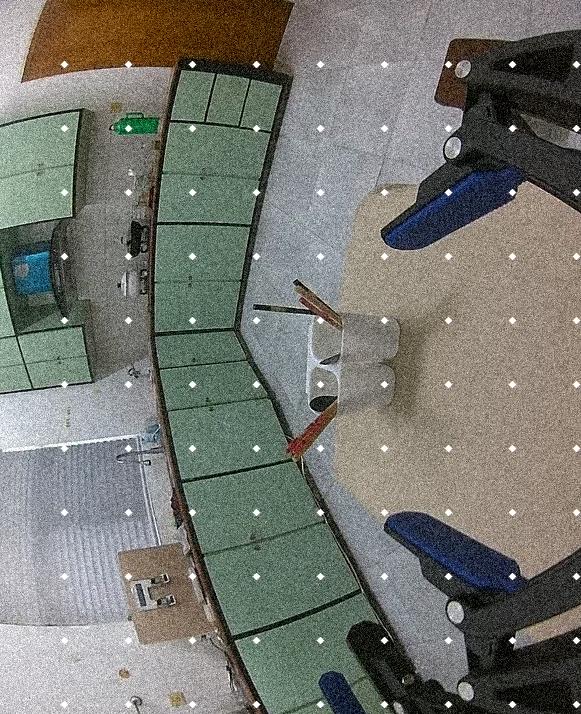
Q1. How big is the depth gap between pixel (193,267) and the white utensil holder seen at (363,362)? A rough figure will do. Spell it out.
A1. One hundred eighty-five centimetres.

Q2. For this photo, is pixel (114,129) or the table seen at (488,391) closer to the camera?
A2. The table seen at (488,391).

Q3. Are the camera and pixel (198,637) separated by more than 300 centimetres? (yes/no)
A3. No.

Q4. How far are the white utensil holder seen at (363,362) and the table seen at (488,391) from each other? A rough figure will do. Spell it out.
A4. Eighteen centimetres.

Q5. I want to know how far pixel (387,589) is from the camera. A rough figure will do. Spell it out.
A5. One hundred twenty centimetres.

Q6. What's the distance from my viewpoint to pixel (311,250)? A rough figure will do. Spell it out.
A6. One hundred sixty-six centimetres.

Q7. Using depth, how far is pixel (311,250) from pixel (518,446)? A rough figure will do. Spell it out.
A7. One hundred fifty-two centimetres.

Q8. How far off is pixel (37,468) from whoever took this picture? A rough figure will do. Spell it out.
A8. One hundred eighty-three centimetres.

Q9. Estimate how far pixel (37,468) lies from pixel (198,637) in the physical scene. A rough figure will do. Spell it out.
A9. One hundred sixty-nine centimetres.

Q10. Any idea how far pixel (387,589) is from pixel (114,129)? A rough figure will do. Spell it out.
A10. Three hundred one centimetres.

